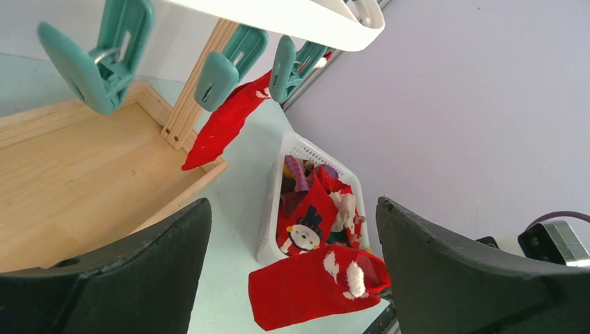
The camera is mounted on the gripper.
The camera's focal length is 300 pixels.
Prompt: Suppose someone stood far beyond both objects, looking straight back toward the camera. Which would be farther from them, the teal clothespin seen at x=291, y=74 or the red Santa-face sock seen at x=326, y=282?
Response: The teal clothespin

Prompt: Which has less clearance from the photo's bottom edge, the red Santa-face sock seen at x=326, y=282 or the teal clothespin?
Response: The red Santa-face sock

